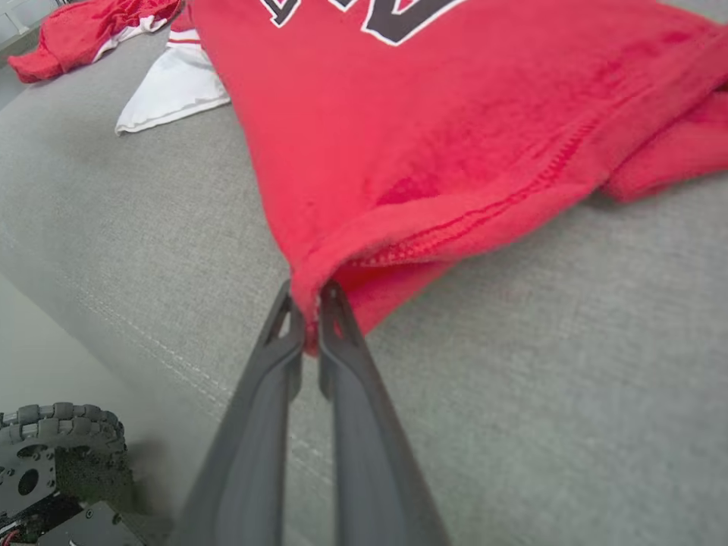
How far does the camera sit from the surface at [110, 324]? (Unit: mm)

203mm

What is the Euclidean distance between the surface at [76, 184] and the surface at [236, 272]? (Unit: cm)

18.4cm

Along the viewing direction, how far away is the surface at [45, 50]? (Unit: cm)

39.3cm

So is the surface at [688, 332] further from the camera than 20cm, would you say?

No

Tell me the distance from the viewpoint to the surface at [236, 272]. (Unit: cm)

17.9cm

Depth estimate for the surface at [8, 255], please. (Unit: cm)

25.2cm

